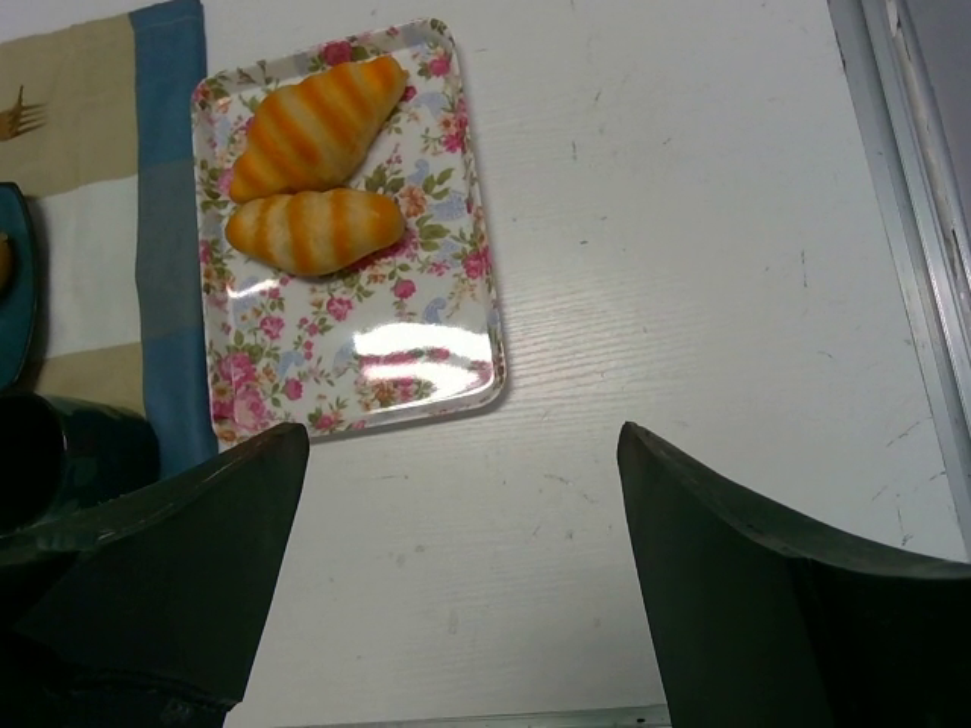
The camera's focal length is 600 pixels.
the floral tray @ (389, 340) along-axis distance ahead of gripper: 20 centimeters
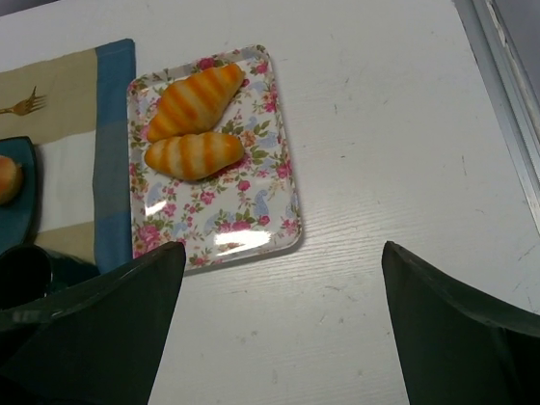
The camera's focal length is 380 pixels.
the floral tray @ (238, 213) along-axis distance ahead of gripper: 21 centimeters
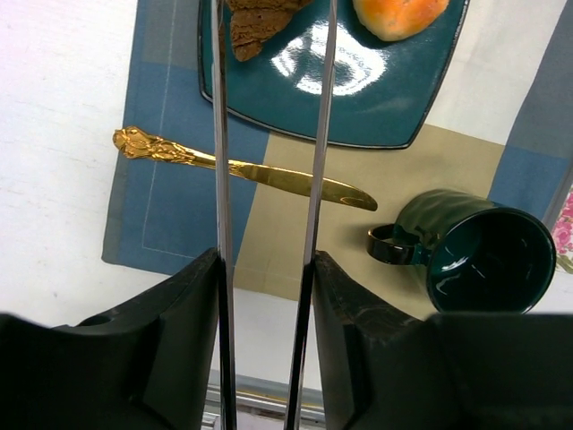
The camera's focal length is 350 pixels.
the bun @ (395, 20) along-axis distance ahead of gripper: 17 centimeters
